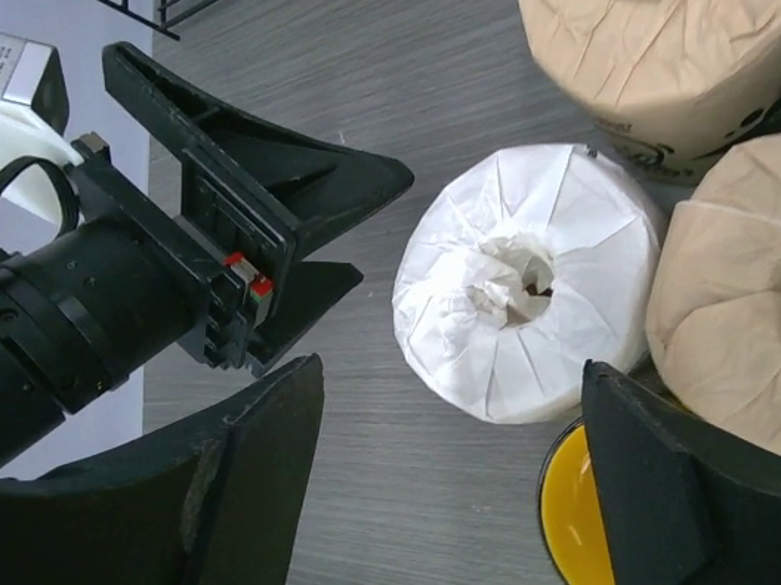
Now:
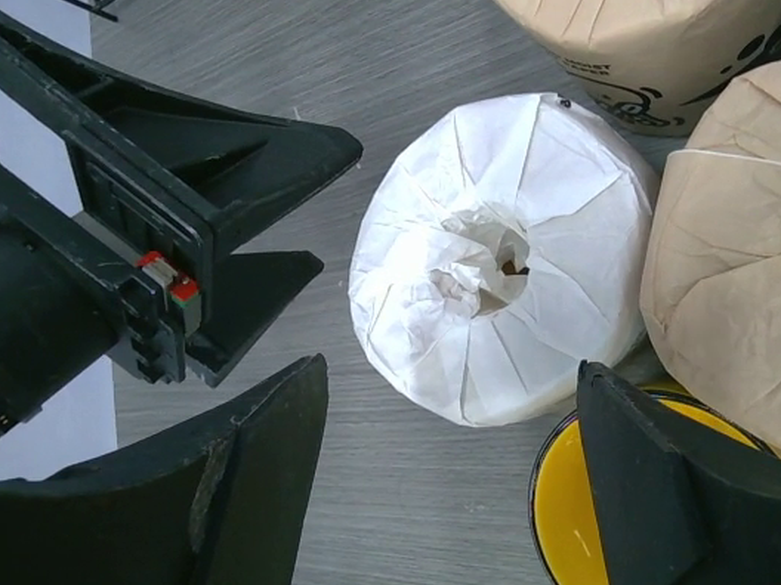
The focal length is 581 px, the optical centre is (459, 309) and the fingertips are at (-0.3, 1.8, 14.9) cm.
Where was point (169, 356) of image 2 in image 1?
[235, 344]
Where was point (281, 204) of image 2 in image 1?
[346, 221]
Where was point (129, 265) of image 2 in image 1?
[217, 262]
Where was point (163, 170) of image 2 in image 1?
[260, 187]
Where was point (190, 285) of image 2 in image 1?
[266, 284]
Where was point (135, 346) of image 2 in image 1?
[208, 333]
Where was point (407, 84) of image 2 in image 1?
[446, 120]
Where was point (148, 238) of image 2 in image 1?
[235, 241]
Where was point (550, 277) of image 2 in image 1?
[570, 299]
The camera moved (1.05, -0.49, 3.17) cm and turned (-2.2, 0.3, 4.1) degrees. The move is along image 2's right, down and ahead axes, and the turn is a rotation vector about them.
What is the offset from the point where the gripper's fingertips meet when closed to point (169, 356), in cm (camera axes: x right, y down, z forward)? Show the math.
In image 1: (235, 344)
Lens distortion: small
With the camera's turn undone = (235, 344) rotated by (2.2, -0.3, -4.1) degrees = (234, 338)
Shift in x = 234 - 169 = 65 px
Pixels from centre = 234 - 459 = -225 px
Depth = (focal length * move right - pixels from centre * move ahead) / shift = (581 * 1.05 - (-225) * 3.17) / 65 = (610.05 - (-713.25)) / 65 = 1323.3 / 65 = 20.4 cm
Right of the camera = (x - centre x) * depth / focal length = (169 - 459) * 20.4 / 581 = -10.2 cm
Down from the camera = (y - centre y) * depth / focal length = (356 - 309) * 20.4 / 581 = 1.7 cm
Offset = (right, down, depth) - fingertips = (-10.2, 1.7, 20.4) - (-0.3, 1.8, 14.9) = (-9.9, -0.1, 5.5) cm
Between the fingers? no
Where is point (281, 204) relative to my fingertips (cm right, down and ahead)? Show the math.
In image 1: (346, 221)
Lens distortion: small
With the camera's turn undone = (346, 221) rotated by (2.2, -0.3, -4.1) degrees = (335, 206)
Shift in x = 335 - 281 = 54 px
Pixels from centre = 335 - 459 = -124 px
Depth = (focal length * move right - pixels from centre * move ahead) / shift = (581 * 1.05 - (-124) * 3.17) / 54 = (610.05 - (-393.08)) / 54 = 1003.13 / 54 = 18.6 cm
Right of the camera = (x - centre x) * depth / focal length = (281 - 459) * 18.6 / 581 = -5.7 cm
Down from the camera = (y - centre y) * depth / focal length = (204 - 309) * 18.6 / 581 = -3.4 cm
Offset = (right, down, depth) - fingertips = (-5.7, -3.4, 18.6) - (-0.3, 1.8, 14.9) = (-5.4, -5.2, 3.7) cm
Between the fingers? no
